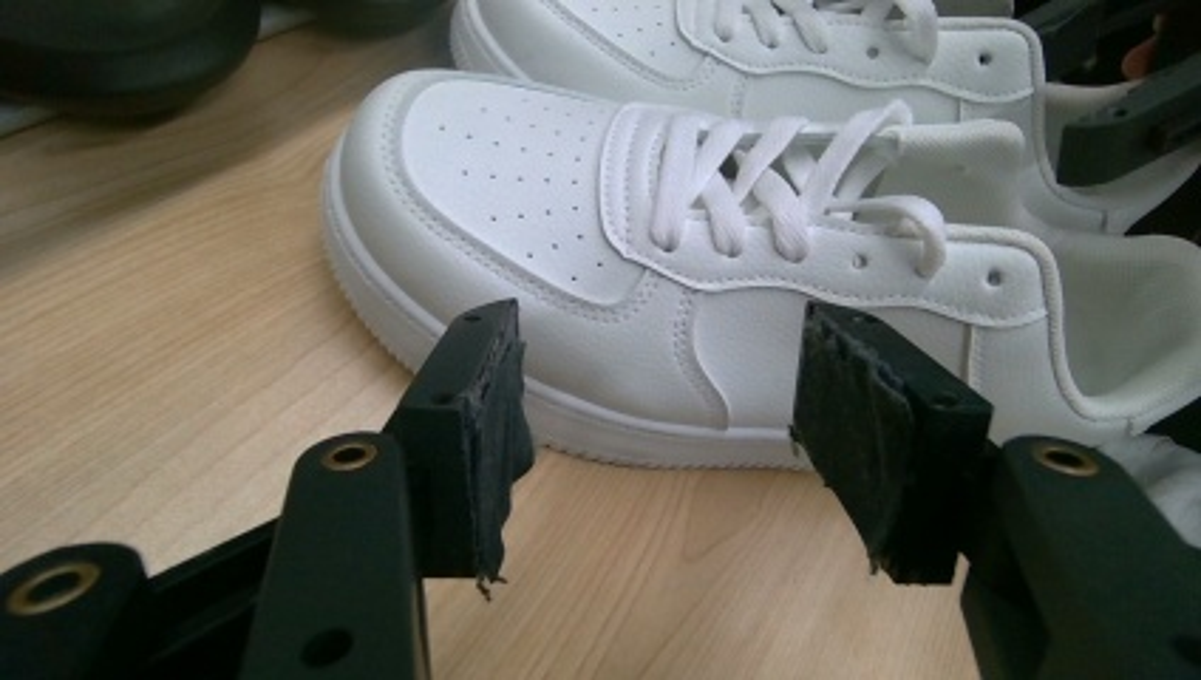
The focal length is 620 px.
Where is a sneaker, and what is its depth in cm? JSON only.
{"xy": [661, 219], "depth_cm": 15.7}
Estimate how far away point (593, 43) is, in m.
0.211
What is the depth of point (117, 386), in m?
0.161
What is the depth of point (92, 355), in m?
0.162
